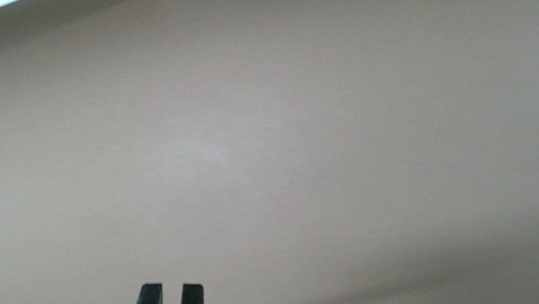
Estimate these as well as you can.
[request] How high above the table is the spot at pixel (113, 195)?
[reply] It's 0.0 inches up.
